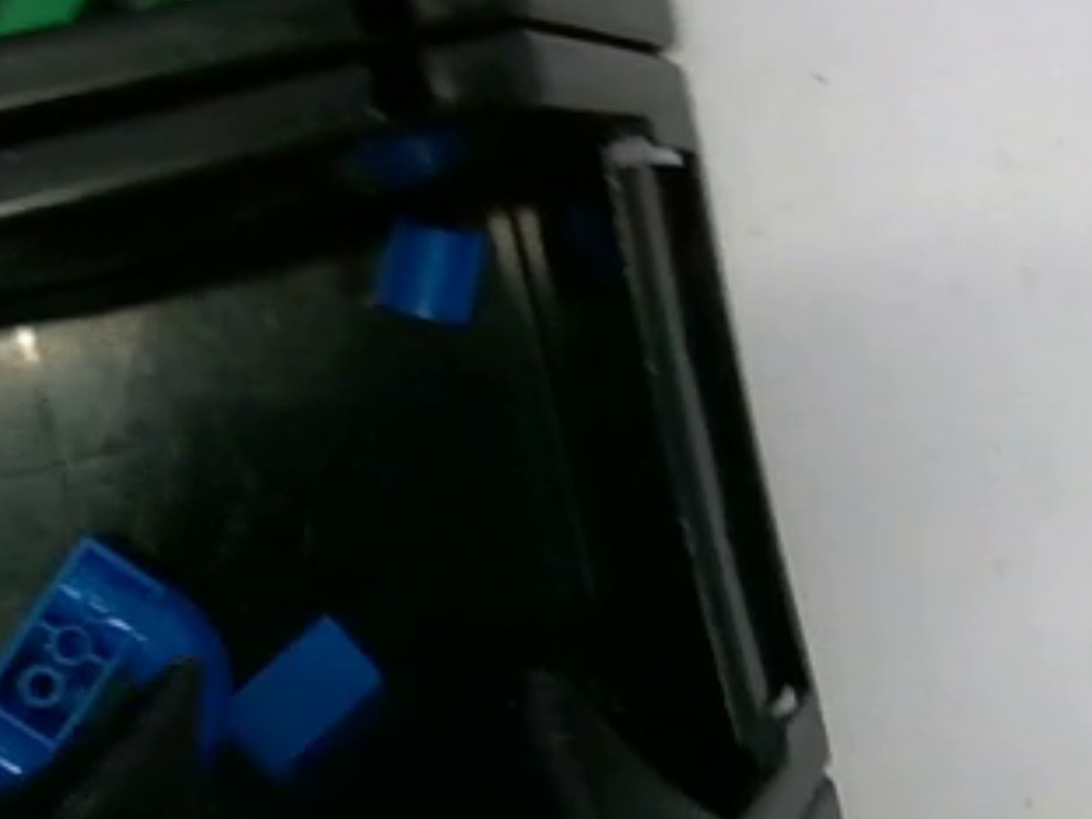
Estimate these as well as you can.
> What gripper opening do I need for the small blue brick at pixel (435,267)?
Approximately 17 mm
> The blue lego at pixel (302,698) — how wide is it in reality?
Approximately 16 mm
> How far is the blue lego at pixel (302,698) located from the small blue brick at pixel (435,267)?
Approximately 77 mm
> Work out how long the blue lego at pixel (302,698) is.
Approximately 26 mm
